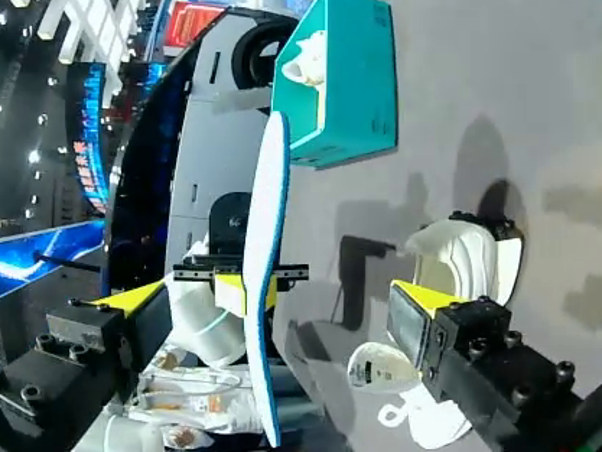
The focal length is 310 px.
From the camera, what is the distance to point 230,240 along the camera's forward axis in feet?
1.032

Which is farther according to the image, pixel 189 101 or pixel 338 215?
pixel 189 101

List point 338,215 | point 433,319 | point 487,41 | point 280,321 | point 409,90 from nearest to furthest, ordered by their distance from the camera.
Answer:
1. point 433,319
2. point 487,41
3. point 409,90
4. point 338,215
5. point 280,321

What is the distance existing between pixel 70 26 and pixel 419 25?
7.264 meters

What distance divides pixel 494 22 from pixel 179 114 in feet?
8.875

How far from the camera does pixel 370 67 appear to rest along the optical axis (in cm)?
46.1

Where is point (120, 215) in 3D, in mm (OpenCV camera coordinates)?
(-1638, -44, 2453)

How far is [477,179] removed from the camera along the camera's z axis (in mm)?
330

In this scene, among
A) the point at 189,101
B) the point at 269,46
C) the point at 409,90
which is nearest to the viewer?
the point at 409,90

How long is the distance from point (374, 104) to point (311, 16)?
0.265 m

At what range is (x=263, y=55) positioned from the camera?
265.8 cm

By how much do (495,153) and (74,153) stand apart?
21.924 ft

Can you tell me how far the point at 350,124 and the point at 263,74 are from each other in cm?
260.9

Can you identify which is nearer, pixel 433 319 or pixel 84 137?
pixel 433 319

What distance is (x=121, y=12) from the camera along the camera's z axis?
4.861 metres

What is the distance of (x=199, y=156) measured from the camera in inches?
99.35

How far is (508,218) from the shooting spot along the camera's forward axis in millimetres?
285

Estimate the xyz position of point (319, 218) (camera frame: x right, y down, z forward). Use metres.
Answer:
(0.048, -0.018, 0.788)

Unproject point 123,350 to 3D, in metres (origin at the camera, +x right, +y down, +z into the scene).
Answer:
(-0.049, 0.038, 0.072)

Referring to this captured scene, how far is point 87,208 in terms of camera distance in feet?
17.324

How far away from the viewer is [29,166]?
4.226m

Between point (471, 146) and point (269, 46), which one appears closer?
point (471, 146)

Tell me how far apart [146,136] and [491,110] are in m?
2.746
